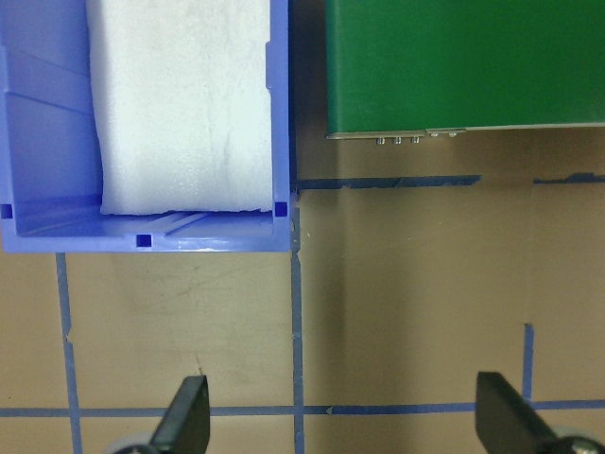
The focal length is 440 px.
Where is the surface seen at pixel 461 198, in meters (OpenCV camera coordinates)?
(0.153, -0.028, 0.432)

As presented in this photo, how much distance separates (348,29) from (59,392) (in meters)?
0.463

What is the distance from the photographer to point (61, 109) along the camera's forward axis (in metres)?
0.355

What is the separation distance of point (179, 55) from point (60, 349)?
325 millimetres

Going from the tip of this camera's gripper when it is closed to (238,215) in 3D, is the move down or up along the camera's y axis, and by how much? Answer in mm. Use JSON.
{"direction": "up", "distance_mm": 69}

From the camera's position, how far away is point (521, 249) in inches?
17.26

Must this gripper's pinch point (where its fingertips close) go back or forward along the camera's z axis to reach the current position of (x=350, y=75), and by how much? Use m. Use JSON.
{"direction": "forward", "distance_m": 0.191}

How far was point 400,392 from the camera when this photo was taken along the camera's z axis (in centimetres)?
46.0

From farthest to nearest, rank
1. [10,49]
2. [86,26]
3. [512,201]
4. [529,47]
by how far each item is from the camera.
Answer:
[512,201] > [86,26] > [529,47] > [10,49]

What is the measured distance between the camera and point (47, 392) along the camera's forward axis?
465mm

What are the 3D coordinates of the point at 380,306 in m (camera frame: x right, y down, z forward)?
(0.076, 0.083, 0.448)

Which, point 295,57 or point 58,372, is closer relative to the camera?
point 295,57

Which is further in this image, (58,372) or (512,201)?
(58,372)

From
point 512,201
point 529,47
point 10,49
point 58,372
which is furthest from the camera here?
point 58,372

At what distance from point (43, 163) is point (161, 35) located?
5.92 inches

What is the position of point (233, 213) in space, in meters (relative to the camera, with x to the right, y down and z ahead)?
(-0.068, -0.012, 0.410)

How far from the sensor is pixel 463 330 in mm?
451

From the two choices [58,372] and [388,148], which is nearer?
[388,148]

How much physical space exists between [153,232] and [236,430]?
0.272 meters

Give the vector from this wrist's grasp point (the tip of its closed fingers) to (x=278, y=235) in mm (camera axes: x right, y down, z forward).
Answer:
(-31, -52, 142)

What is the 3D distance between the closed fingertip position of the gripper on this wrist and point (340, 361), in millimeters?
309

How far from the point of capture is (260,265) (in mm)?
444

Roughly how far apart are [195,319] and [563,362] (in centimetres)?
38.6

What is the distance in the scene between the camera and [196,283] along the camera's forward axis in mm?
448

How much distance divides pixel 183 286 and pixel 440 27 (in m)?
0.335

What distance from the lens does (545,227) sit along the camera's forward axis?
1.427 ft

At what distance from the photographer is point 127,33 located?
1.268 feet
